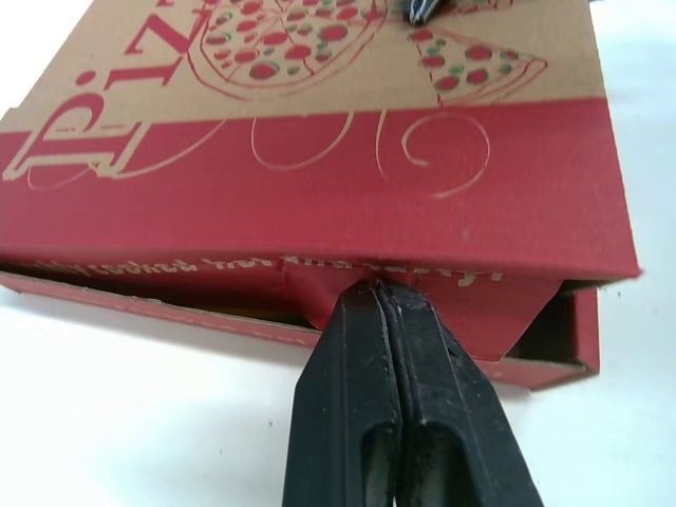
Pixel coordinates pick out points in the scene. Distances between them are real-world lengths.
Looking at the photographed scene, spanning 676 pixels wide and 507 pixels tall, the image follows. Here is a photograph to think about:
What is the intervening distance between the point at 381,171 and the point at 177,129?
74 mm

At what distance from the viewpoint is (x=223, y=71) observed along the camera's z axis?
14.7 cm

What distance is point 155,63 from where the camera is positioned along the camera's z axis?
161 millimetres

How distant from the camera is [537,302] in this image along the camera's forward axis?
0.314 feet

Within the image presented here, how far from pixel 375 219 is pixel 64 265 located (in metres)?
0.113

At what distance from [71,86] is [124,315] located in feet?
0.323

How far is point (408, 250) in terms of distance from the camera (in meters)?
0.087

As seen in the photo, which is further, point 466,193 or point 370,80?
point 370,80

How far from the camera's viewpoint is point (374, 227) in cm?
9.3

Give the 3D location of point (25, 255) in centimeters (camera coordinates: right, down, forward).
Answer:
(-10.2, 0.0, 13.3)

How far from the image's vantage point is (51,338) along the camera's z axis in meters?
0.180

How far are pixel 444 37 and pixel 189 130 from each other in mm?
86

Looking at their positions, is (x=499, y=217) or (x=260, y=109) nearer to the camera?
(x=499, y=217)

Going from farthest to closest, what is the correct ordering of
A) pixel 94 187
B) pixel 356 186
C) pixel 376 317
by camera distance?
pixel 94 187 → pixel 356 186 → pixel 376 317

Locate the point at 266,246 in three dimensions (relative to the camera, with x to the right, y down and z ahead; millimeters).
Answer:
(-17, -2, 98)

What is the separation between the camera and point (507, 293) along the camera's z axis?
0.314 feet

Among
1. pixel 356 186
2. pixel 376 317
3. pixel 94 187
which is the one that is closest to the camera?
pixel 376 317

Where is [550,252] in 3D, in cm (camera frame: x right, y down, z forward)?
(4.1, 0.0, 8.0)

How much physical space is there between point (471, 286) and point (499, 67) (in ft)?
0.212

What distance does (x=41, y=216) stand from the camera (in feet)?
0.418

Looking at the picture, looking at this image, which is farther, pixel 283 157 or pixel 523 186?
pixel 283 157

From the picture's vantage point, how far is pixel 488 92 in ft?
0.359

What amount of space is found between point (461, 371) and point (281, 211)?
0.059m
